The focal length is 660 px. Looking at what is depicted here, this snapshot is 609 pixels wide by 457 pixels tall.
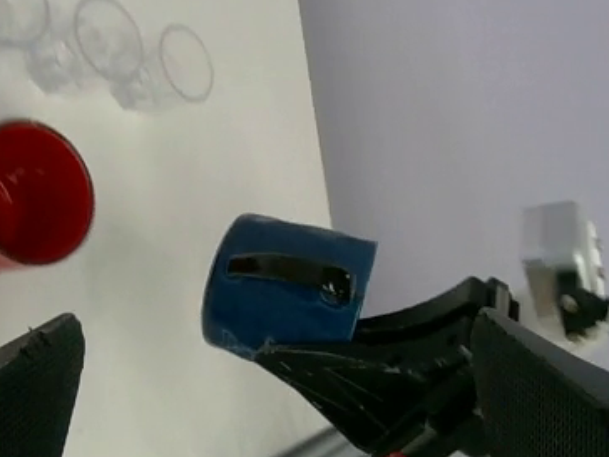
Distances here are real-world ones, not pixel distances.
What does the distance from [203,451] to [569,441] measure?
1.753ft

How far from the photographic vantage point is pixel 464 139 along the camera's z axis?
818 mm

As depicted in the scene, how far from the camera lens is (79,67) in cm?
52.9

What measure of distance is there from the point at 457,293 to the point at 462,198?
51.1 cm

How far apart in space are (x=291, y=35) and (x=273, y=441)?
0.487 m

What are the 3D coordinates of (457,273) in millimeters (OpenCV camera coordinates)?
(192, 57, 829)

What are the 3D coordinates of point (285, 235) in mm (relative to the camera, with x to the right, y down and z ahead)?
(-11, 4, 363)

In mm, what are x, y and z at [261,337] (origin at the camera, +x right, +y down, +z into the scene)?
(-23, 59, 351)

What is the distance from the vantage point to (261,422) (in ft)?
2.174

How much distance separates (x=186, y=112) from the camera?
637 mm

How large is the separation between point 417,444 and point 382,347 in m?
0.051

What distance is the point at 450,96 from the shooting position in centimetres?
82.5

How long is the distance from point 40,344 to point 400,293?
0.773 m

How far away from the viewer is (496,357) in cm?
13.0

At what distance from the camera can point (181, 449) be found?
56.3 cm

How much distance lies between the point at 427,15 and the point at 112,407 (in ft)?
1.991

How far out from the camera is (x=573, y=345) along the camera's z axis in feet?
0.914

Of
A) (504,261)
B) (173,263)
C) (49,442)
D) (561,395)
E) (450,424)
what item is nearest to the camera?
(561,395)

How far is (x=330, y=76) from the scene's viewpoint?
915mm

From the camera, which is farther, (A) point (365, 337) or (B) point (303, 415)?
(B) point (303, 415)

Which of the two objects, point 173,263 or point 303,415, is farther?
point 303,415

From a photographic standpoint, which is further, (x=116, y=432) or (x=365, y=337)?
(x=116, y=432)

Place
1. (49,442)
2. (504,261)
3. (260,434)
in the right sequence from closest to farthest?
(49,442)
(260,434)
(504,261)
